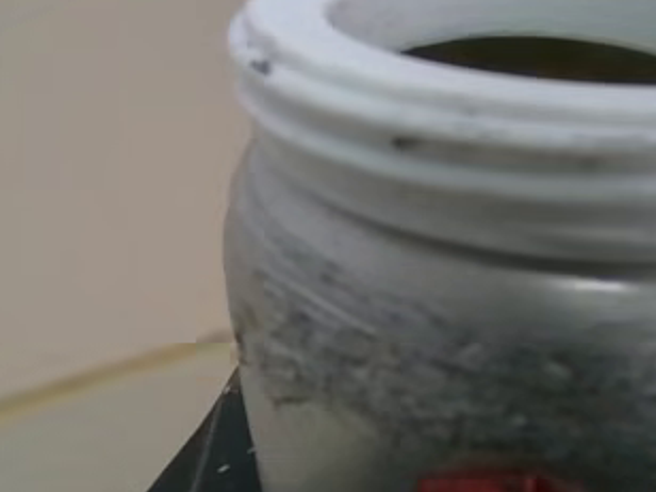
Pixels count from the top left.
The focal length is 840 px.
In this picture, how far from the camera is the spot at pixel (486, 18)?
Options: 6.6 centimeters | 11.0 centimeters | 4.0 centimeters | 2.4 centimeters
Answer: 6.6 centimeters
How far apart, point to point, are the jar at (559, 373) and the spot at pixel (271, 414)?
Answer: 2.0 centimeters.
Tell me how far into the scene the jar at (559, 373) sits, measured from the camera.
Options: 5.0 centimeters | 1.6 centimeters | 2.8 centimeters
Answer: 5.0 centimeters
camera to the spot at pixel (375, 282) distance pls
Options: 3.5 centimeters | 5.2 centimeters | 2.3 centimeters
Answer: 5.2 centimeters
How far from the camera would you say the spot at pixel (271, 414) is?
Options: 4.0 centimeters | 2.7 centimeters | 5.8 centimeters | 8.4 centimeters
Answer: 5.8 centimeters
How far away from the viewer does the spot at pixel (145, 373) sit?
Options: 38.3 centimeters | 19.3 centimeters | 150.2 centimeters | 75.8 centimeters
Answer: 19.3 centimeters
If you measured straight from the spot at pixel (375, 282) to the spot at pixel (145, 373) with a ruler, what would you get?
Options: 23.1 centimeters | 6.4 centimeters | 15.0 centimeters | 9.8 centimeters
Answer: 15.0 centimeters
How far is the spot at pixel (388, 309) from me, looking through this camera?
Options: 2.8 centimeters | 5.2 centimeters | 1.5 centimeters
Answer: 5.2 centimeters
